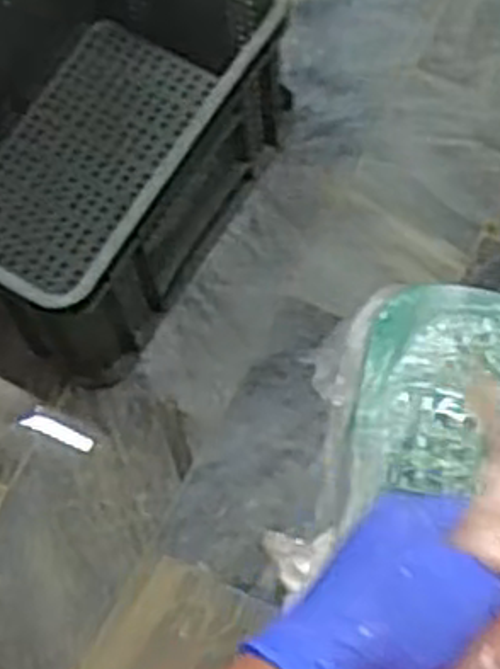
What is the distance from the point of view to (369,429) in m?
0.75

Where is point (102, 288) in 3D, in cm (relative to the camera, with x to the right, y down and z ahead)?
(-16.7, -5.0, 136.4)

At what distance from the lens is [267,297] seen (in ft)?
5.23

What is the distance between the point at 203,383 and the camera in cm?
154.3

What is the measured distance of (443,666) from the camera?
1.472 ft

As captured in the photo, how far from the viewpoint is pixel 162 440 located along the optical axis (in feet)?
4.95

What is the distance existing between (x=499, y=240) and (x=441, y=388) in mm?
893

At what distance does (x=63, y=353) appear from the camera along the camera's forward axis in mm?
1536

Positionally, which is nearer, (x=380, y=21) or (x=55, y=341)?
(x=55, y=341)

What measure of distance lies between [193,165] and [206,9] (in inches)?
12.84

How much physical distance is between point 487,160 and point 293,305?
34.3cm

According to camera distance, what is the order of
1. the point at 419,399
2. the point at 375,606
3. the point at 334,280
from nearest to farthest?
the point at 375,606 → the point at 419,399 → the point at 334,280

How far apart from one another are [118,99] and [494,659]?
129.6cm

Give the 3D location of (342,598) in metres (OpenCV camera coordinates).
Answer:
(0.037, 0.104, 0.453)

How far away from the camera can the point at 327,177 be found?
5.419 ft

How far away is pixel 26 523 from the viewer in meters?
1.49

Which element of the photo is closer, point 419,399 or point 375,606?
point 375,606

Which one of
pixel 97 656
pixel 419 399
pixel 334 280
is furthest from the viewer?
pixel 334 280

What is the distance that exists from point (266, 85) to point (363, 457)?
90.7 cm

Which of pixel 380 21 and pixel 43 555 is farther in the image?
pixel 380 21

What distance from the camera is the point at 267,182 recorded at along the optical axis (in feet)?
5.38

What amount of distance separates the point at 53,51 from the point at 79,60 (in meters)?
0.04

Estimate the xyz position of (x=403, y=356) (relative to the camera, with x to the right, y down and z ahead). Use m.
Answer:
(0.100, 0.015, 0.760)
